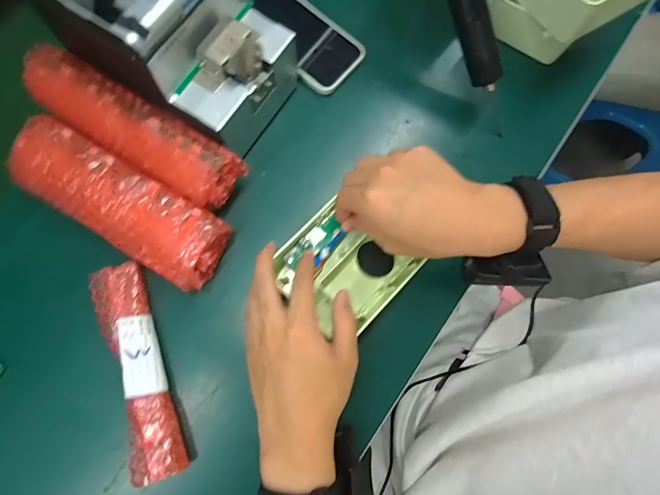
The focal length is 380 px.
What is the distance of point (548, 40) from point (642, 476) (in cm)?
42.3

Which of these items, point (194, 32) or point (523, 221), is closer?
point (523, 221)

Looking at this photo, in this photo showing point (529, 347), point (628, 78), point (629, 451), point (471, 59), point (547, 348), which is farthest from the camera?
point (628, 78)

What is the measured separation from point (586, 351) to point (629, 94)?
0.72 metres

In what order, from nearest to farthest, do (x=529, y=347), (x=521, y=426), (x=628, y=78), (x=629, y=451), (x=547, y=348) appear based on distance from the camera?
(x=629, y=451) < (x=521, y=426) < (x=547, y=348) < (x=529, y=347) < (x=628, y=78)

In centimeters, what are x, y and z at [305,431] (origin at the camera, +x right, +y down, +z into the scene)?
(-1.9, 14.0, 29.1)

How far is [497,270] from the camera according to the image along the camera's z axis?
326mm

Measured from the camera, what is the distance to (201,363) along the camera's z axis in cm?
37.3

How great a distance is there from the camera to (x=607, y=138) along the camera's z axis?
1.22m

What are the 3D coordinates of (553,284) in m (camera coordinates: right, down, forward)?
(0.257, 0.043, 0.440)

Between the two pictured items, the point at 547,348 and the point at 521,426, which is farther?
the point at 547,348

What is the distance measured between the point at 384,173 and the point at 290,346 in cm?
15.5

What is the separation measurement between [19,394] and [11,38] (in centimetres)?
51.3

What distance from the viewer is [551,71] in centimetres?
46.3

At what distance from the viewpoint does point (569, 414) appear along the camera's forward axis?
0.25m

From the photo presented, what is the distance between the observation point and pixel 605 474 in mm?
206

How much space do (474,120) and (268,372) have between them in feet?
1.20

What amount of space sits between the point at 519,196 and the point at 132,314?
352 millimetres

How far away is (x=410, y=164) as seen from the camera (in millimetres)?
310

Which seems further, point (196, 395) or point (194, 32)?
point (196, 395)

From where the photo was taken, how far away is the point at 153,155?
346 mm

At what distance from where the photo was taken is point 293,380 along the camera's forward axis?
11.60 inches

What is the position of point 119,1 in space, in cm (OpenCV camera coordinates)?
(-17.5, -20.5, 31.9)
